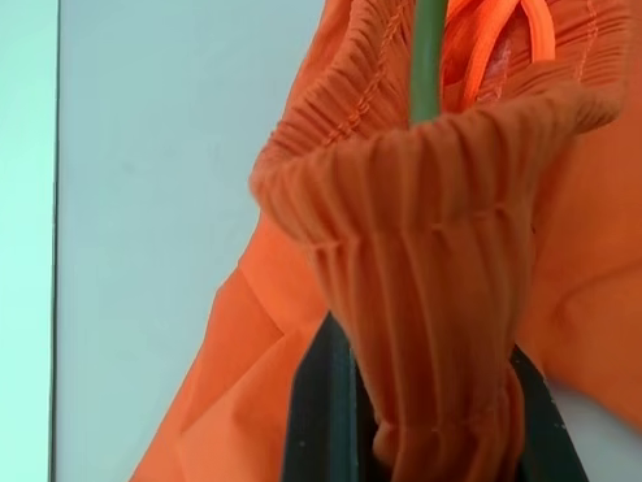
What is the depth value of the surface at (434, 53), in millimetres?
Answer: Around 79 mm
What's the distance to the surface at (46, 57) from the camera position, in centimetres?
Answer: Around 41.9 cm
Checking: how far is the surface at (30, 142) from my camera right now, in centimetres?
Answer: Around 38.0 cm
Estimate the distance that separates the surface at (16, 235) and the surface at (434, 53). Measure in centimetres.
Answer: Around 34.0 cm
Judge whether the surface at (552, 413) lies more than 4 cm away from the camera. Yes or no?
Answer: Yes
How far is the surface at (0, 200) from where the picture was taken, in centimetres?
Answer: Around 36.7 cm
